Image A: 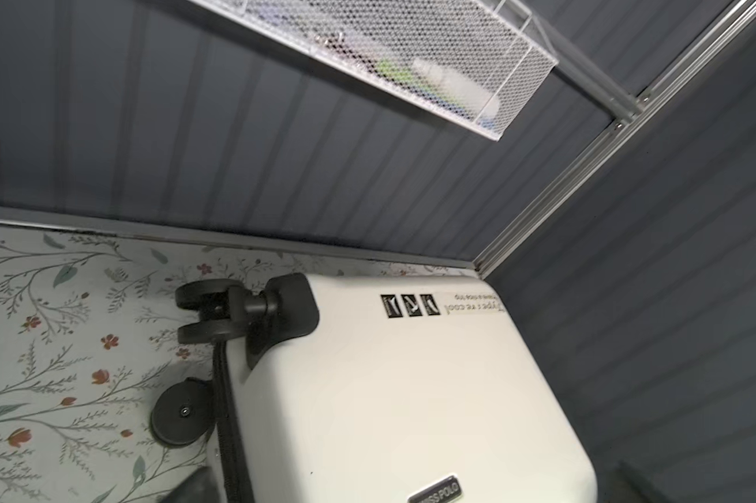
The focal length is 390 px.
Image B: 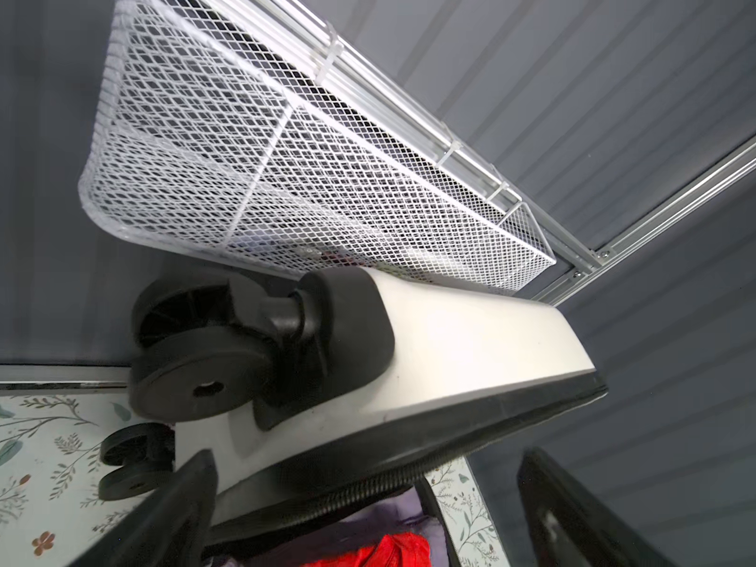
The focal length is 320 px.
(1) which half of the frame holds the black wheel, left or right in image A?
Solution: left
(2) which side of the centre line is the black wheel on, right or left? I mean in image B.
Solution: left
